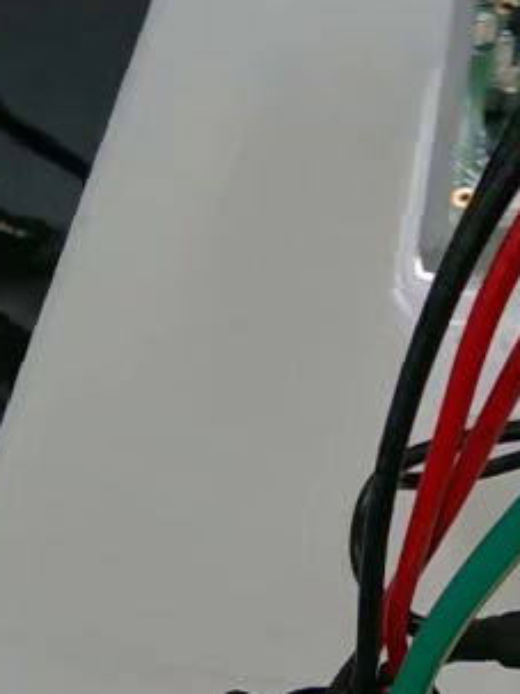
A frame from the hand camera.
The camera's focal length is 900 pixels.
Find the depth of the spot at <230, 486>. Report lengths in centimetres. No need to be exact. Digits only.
47
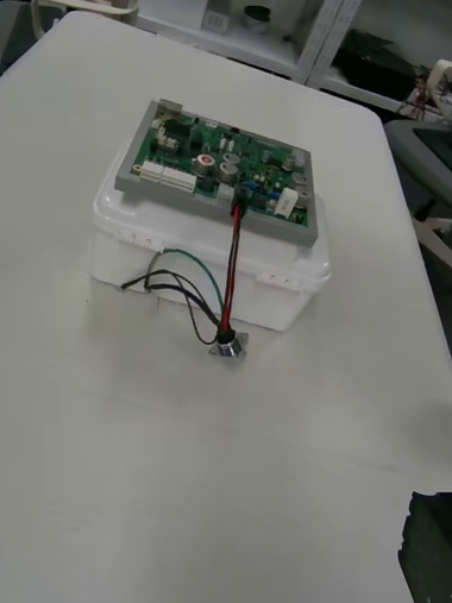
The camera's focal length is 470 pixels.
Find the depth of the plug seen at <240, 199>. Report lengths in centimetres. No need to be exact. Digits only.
43
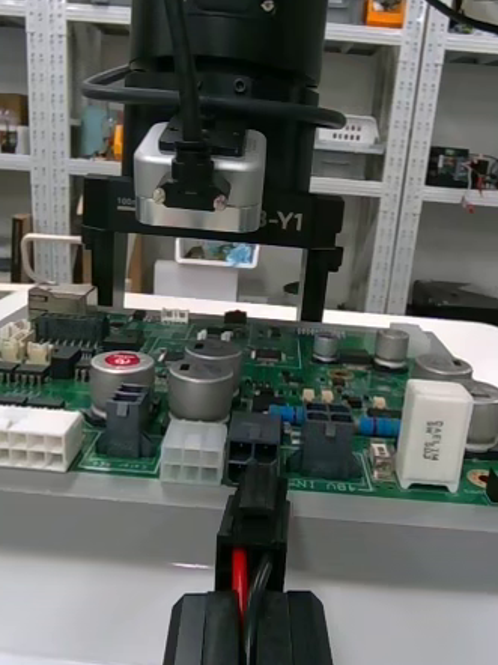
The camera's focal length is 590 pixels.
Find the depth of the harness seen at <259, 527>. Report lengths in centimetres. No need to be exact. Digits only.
12
